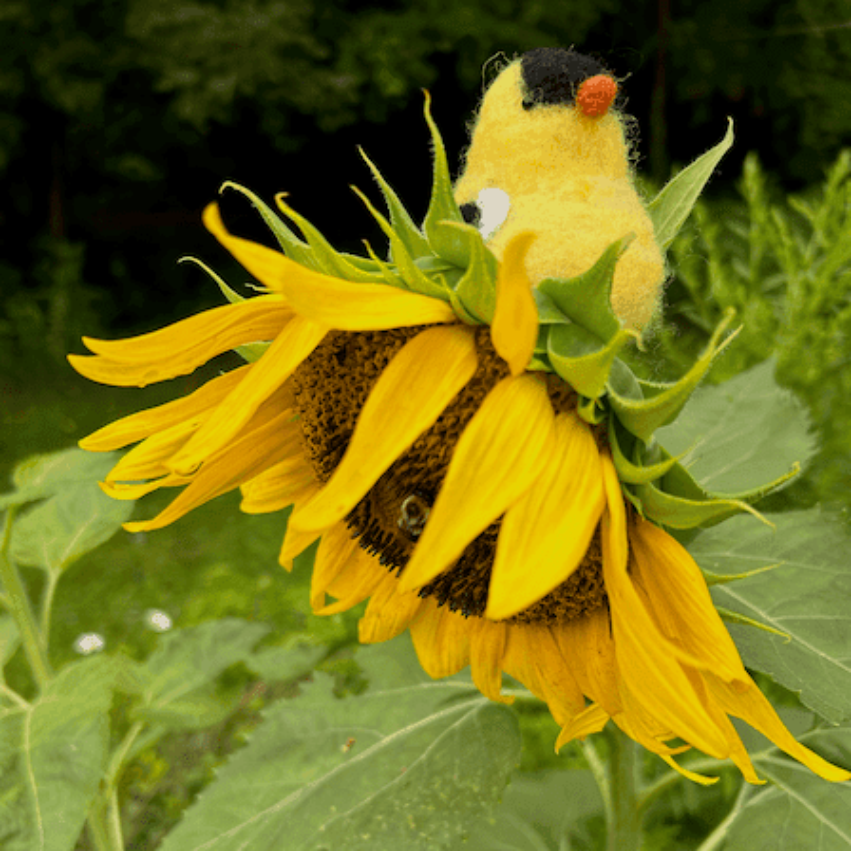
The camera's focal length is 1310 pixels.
object length the goldfinch figure at 561,177: 0.087 meters
the bird's black cap at 555,75 width across: 0.024 meters
the yellow petal at 648,641 tip-to-tip length: 0.081 meters
the dark sunflower center at 418,468 measured length: 0.101 meters
the sunflower head at 472,428_width: 0.207 meters
camera-nearest of the bird's black cap at 555,75 and the sunflower head at 472,428: the sunflower head
width (the goldfinch figure at 561,177): 0.053 meters
3D dist the yellow petal at 648,641 to the bird's black cap at 555,75: 0.170 meters
